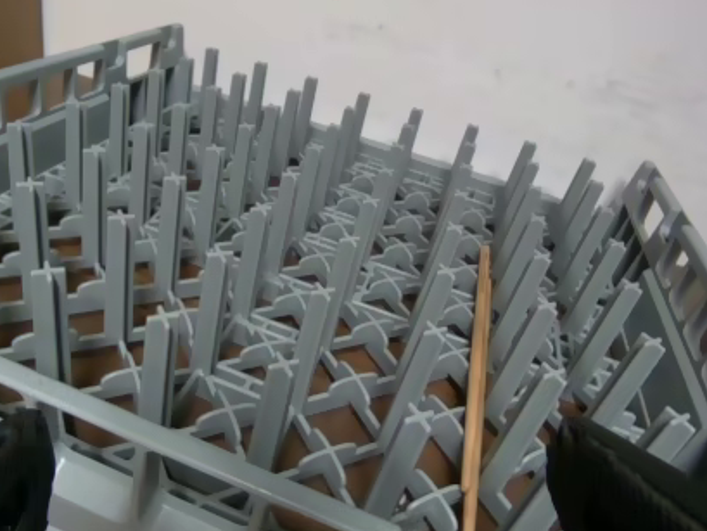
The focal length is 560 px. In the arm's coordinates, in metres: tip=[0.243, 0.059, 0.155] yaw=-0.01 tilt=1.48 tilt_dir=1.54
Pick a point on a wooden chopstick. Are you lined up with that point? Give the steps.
Wooden chopstick: pixel (477, 390)
Where the gripper would land, going straight down: below the image
Offset right in the image ≈ 0.132 m
Offset up in the image ≈ 0.168 m
Image right, in the arm's axes = (cos(yaw), sin(yaw)) = (cos(-0.01), sin(-0.01)) = (1.000, -0.010)
Image up, in the arm's axes = (-sin(yaw), cos(yaw)) = (0.010, 1.000)
Move = offset right × image right + offset up × image up = 0.132 × (1.000, -0.010) + 0.168 × (0.010, 1.000) = (0.134, 0.167) m
Target = tip + move = (0.243, 0.059) + (0.134, 0.167) = (0.377, 0.226) m
Distance to move = √(0.134² + 0.167²) = 0.214 m
Lined up (within 0.02 m)? 0.214 ≥ 0.02, so no
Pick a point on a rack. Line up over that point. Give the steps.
Rack: pixel (265, 329)
Where the gripper would land, going straight down: below the image
Offset right in the image ≈ 0.008 m
Offset up in the image ≈ 0.205 m
Image right, in the arm's axes = (cos(yaw), sin(yaw)) = (cos(-0.01), sin(-0.01)) = (1.000, -0.010)
Image up, in the arm's axes = (-sin(yaw), cos(yaw)) = (0.010, 1.000)
Move = offset right × image right + offset up × image up = 0.008 × (1.000, -0.010) + 0.205 × (0.010, 1.000) = (0.010, 0.205) m
Target = tip + move = (0.243, 0.059) + (0.010, 0.205) = (0.253, 0.264) m
Distance to move = √(0.010² + 0.205²) = 0.205 m
Lined up before the move (within 0.02 m)? 0.205 ≥ 0.02, so no
